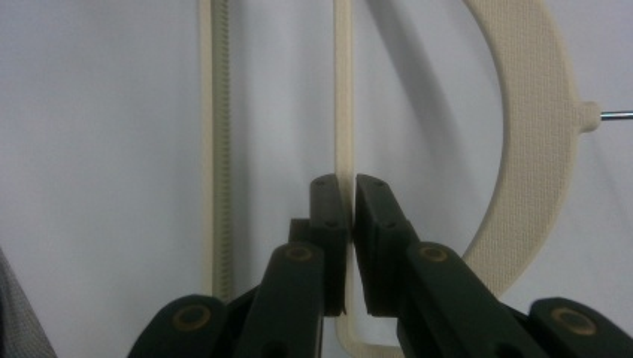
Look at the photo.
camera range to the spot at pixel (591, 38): 14.6 cm
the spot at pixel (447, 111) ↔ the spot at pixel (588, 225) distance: 8.6 cm
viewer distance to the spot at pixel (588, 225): 14.9 cm
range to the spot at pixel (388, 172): 14.5 cm
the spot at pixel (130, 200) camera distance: 14.1 cm
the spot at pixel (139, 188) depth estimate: 14.1 cm
